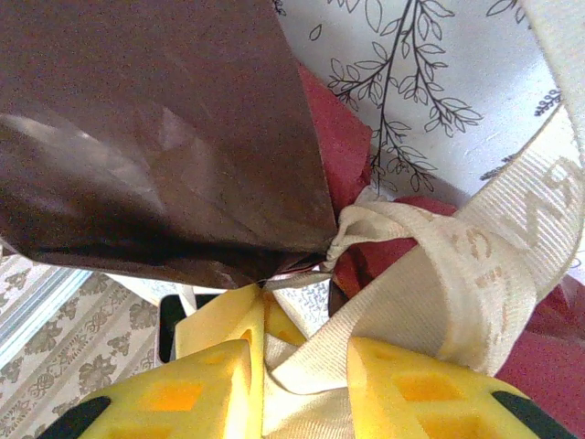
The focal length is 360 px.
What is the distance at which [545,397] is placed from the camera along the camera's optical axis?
0.085m

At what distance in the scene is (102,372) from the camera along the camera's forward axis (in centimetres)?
67.6

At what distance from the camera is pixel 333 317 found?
9.1cm

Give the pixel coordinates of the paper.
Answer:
(165, 137)

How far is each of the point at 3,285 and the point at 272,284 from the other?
0.743 meters

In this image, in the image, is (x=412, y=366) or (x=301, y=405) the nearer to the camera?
(x=412, y=366)

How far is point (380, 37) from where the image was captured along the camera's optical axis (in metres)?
0.091

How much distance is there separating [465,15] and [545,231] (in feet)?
0.165

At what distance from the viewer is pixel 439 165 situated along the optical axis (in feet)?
0.368

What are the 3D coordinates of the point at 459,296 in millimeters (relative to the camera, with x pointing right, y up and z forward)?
(33, -16, 71)

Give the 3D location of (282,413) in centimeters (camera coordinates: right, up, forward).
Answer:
(-0.4, -5.8, 10.5)

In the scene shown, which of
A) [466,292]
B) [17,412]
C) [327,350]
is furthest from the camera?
[17,412]

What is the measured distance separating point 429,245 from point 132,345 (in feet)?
2.507

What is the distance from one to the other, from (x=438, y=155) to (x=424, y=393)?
69 millimetres

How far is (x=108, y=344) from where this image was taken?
70.2cm

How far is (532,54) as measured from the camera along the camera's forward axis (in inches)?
3.05

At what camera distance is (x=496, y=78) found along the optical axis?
85mm

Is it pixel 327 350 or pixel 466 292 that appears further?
pixel 327 350
